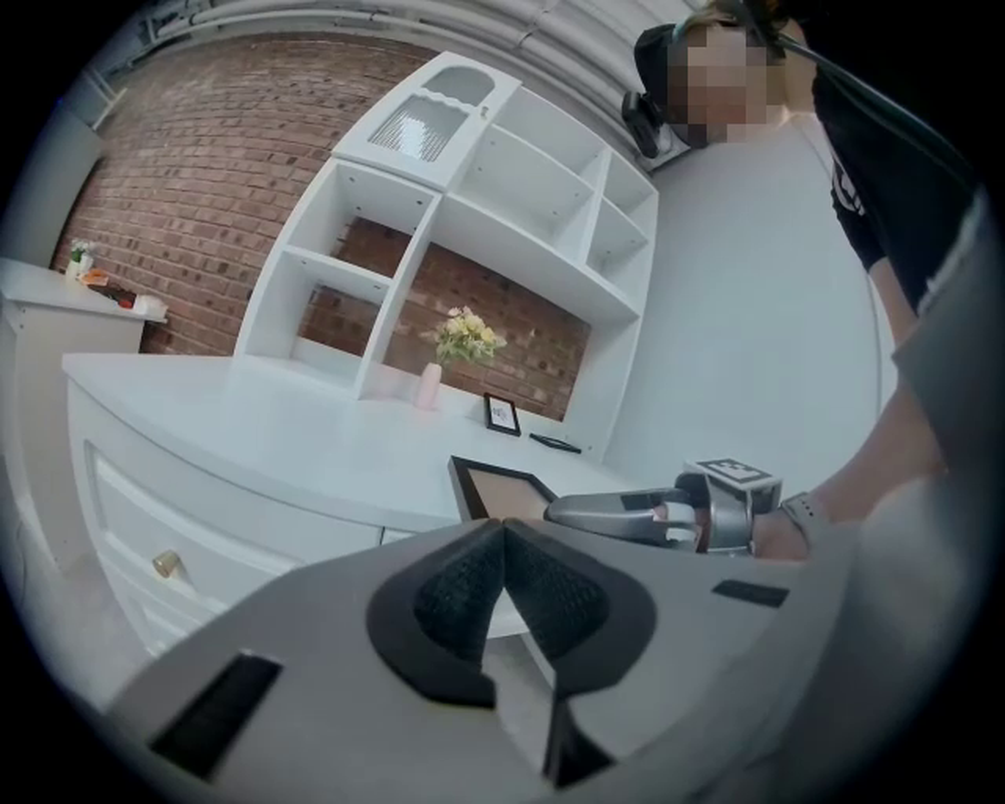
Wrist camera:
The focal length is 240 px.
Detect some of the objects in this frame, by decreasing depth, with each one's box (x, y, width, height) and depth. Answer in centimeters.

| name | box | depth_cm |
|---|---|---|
| small potted plant | [415, 306, 91, 104] | 60.1 |
| pink vase | [415, 363, 28, 47] | 59.4 |

